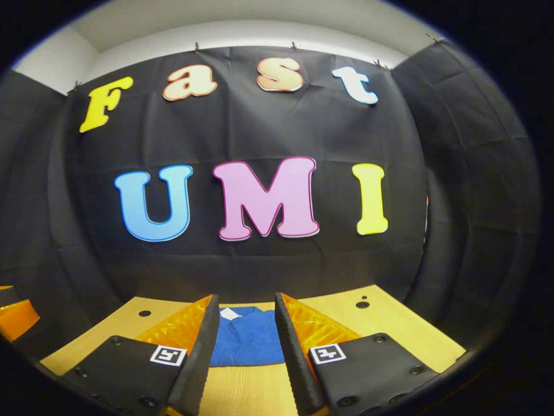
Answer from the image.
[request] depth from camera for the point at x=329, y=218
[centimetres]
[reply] roughly 70.2 cm
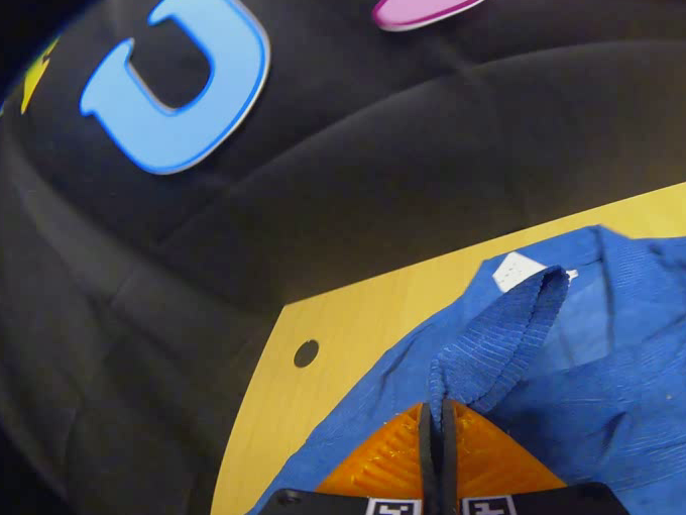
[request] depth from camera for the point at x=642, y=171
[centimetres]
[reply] roughly 25.1 cm
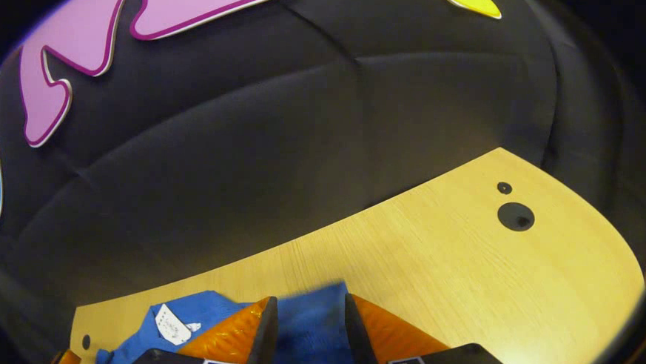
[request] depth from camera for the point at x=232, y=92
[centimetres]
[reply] roughly 18.6 cm
